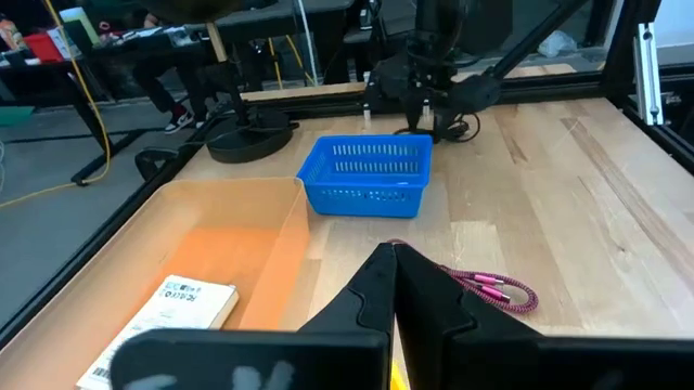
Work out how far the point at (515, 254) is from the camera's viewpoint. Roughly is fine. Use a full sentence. In this image, the depth of the point at (515, 254) is roughly 35 centimeters.
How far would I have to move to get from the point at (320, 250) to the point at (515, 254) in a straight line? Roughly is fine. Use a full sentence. The direct distance between the point at (320, 250) and the point at (515, 254) works out to 21 centimeters.
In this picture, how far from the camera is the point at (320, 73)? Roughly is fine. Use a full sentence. The point at (320, 73) appears at a camera distance of 99 centimeters.
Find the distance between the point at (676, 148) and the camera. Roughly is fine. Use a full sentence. The point at (676, 148) has a depth from the camera of 45 centimeters.
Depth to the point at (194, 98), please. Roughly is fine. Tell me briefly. The point at (194, 98) sits 273 centimeters from the camera.
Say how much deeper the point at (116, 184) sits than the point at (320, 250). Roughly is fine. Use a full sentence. Along the optical axis, the point at (116, 184) lies beyond the point at (320, 250) by 199 centimeters.
